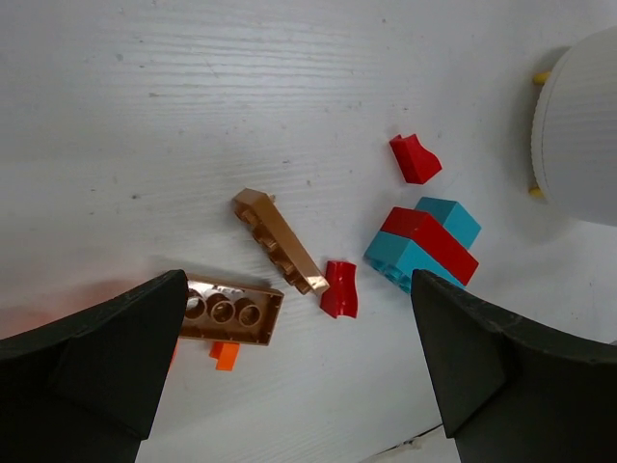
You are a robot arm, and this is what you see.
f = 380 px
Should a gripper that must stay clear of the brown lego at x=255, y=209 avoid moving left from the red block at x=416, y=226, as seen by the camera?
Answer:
yes
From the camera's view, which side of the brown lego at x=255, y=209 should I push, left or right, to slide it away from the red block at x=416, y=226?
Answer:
right
